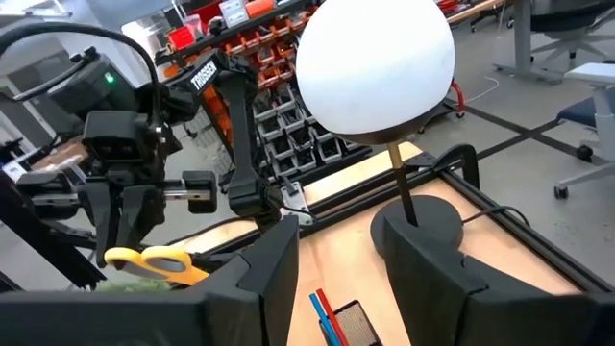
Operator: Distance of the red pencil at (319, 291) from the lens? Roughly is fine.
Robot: 38 centimetres
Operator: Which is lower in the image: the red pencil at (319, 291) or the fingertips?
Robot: The red pencil at (319, 291)
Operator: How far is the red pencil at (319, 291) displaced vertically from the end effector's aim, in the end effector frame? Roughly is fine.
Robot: Down by 21 centimetres
